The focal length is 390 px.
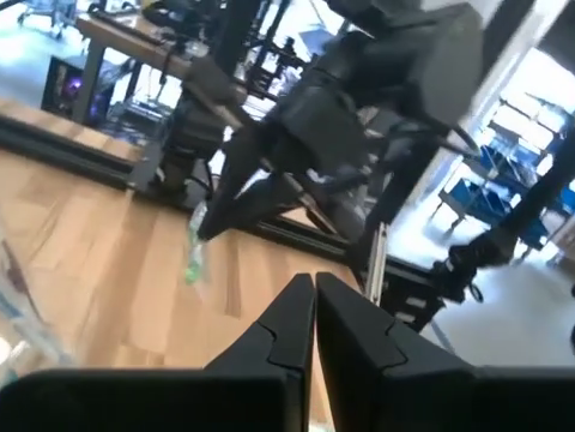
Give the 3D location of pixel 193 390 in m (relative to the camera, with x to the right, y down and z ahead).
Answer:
(-0.008, 0.016, 0.034)

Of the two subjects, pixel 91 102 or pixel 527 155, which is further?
pixel 527 155

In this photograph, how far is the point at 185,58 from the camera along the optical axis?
1659mm

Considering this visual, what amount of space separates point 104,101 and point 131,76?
425mm

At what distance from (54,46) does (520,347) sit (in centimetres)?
461.1

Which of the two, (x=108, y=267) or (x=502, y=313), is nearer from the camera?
(x=108, y=267)

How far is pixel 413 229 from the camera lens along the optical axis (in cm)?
368.3

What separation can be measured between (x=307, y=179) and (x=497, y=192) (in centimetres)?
417.7

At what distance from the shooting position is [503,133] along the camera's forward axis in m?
3.968

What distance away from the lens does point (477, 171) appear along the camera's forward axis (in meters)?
4.003

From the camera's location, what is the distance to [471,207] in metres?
4.041

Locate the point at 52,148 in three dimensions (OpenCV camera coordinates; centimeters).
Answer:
(-36.0, -10.3, 58.4)

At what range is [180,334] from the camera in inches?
16.28

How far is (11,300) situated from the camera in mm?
261

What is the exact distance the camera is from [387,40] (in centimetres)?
27.7

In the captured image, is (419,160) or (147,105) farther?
(147,105)

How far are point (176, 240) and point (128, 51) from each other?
1.353m
